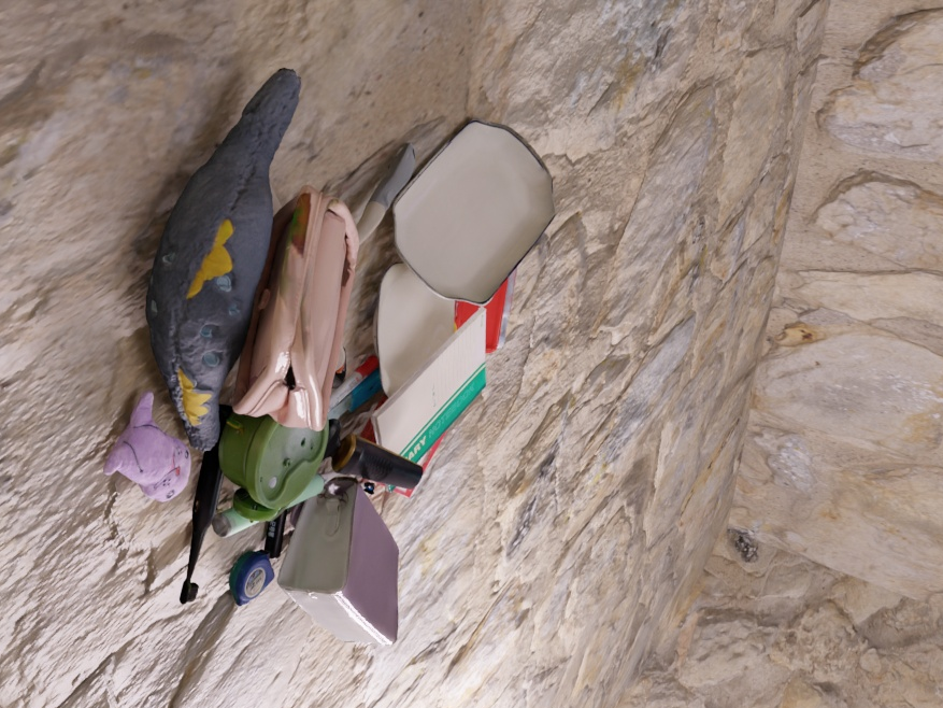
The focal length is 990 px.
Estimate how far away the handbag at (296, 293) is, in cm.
82.8
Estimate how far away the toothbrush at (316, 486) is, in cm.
107.6
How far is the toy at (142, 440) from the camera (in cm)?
89.1
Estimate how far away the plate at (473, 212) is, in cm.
116.8
